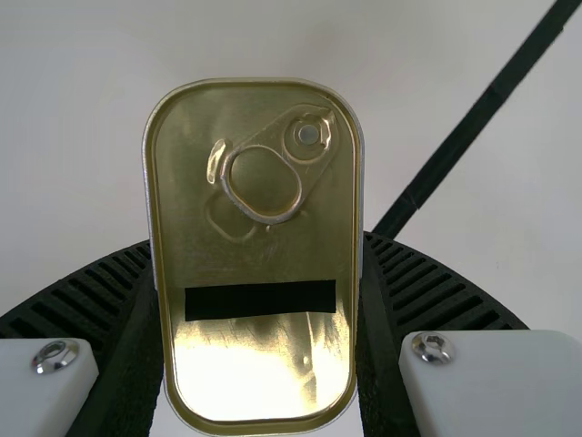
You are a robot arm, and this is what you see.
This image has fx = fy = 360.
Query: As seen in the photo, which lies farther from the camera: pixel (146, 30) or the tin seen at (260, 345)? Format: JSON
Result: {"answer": "pixel (146, 30)"}
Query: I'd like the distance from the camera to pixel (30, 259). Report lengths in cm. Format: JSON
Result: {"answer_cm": 23.1}
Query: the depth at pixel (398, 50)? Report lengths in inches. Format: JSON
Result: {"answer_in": 10.0}
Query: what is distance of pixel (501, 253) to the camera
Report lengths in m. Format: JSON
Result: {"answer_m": 0.289}
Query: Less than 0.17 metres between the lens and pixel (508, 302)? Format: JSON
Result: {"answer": false}
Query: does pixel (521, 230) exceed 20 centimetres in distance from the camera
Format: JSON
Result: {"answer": true}
